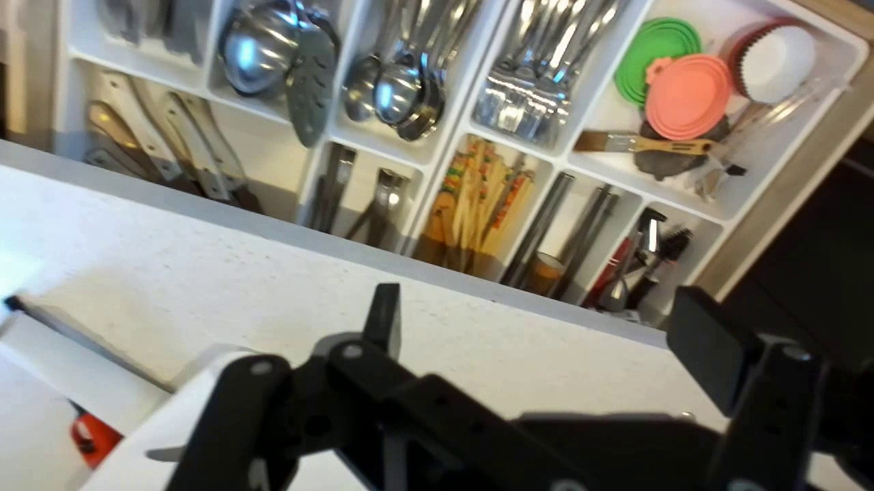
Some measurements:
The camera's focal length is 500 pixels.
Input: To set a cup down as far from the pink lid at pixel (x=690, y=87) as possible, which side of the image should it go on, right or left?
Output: Left
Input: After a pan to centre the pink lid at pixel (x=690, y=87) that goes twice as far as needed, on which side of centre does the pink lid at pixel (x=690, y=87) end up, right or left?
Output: Left
